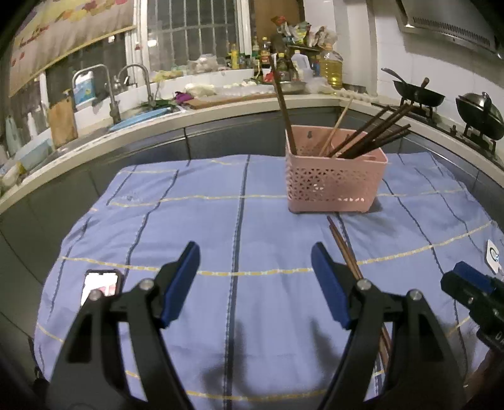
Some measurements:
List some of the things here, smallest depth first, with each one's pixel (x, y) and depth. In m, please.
1. smartphone: [109, 282]; 0.198 m
2. brown wooden chopstick: [382, 140]; 0.205 m
3. brown wooden chopstick: [351, 153]; 0.246 m
4. pink plastic basket: [314, 184]; 0.283 m
5. wooden cutting board: [207, 102]; 0.661 m
6. blue tray: [137, 119]; 0.667 m
7. silver faucet: [114, 113]; 0.688 m
8. silver faucet: [151, 102]; 0.784 m
9. cooking oil bottle: [331, 62]; 0.872 m
10. white plastic jug: [300, 61]; 0.948 m

